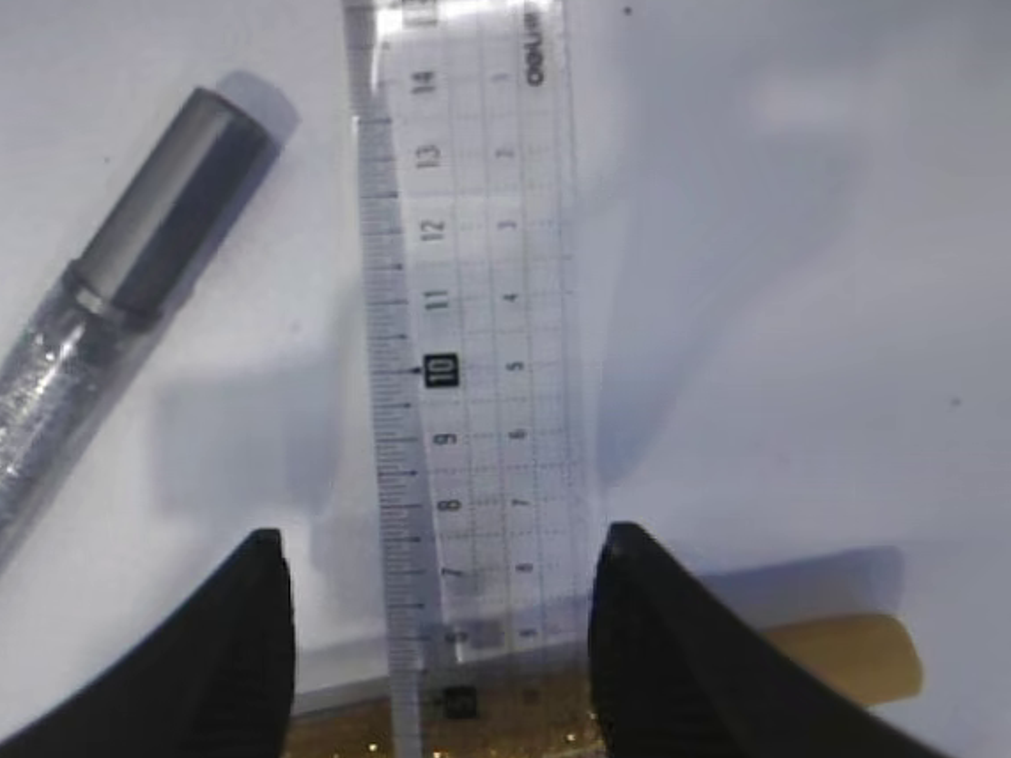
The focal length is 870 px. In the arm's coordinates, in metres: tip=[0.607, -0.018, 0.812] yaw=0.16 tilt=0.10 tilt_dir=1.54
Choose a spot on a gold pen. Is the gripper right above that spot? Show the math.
Gold pen: at (542, 728)
Going straight down, the gripper lands at: (436, 501)
Offset right in the image ~ 0.016 m
Offset up in the image ~ -0.032 m
Image right, in the arm's axes = (cos(yaw), sin(yaw)) = (cos(0.16), sin(0.16)) = (0.987, 0.159)
Image up, in the arm's axes = (-sin(yaw), cos(yaw)) = (-0.159, 0.987)
Move = offset right * image right + offset up * image up = 0.016 * (0.987, 0.159) + (-0.032) * (-0.159, 0.987) = (0.021, -0.029) m
Target = tip + move = (0.607, -0.018) + (0.021, -0.029) = (0.628, -0.047) m
Distance to move = sqrt(0.021**2 + (-0.029)**2) = 0.036 m
Lined up (within 0.02 m)? 0.036 >= 0.02, so no
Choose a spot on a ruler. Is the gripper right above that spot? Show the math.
Ruler: at (471, 332)
Going straight down, the gripper lands at: (436, 501)
Offset right in the image ~ 0.005 m
Offset up in the image ~ 0.026 m
Image right, in the arm's axes = (cos(yaw), sin(yaw)) = (cos(0.16), sin(0.16)) = (0.987, 0.159)
Image up, in the arm's axes = (-sin(yaw), cos(yaw)) = (-0.159, 0.987)
Move = offset right * image right + offset up * image up = 0.005 * (0.987, 0.159) + 0.026 * (-0.159, 0.987) = (0.001, 0.026) m
Target = tip + move = (0.607, -0.018) + (0.001, 0.026) = (0.608, 0.008) m
Distance to move = sqrt(0.001**2 + 0.026**2) = 0.026 m
Lined up (within 0.02 m)? 0.026 >= 0.02, so no
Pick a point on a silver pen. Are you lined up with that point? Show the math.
Silver pen: at (57, 404)
Going straight down, the gripper lands at: (436, 501)
Offset right in the image ~ -0.052 m
Offset up in the image ~ 0.019 m
Image right, in the arm's axes = (cos(yaw), sin(yaw)) = (cos(0.16), sin(0.16)) = (0.987, 0.159)
Image up, in the arm's axes = (-sin(yaw), cos(yaw)) = (-0.159, 0.987)
Move = offset right * image right + offset up * image up = -0.052 * (0.987, 0.159) + 0.019 * (-0.159, 0.987) = (-0.054, 0.010) m
Target = tip + move = (0.607, -0.018) + (-0.054, 0.010) = (0.553, -0.008) m
Distance to move = sqrt((-0.054)**2 + 0.010**2) = 0.055 m
Lined up (within 0.02 m)? 0.055 >= 0.02, so no
